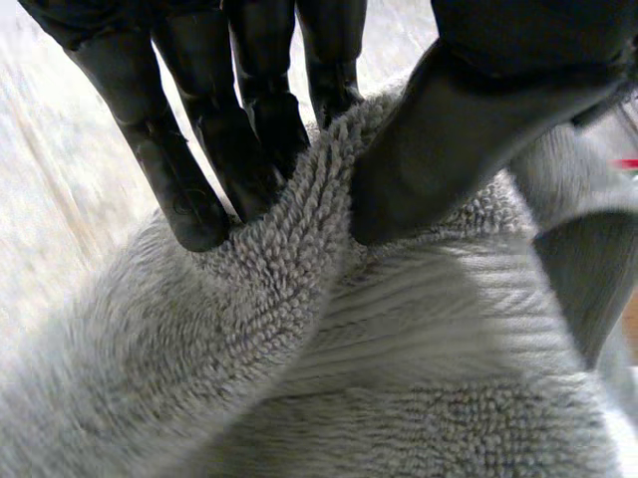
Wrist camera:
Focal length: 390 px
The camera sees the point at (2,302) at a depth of 50.2 cm.
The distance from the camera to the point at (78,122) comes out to 64.3 cm.
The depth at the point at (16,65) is 63.1 cm.
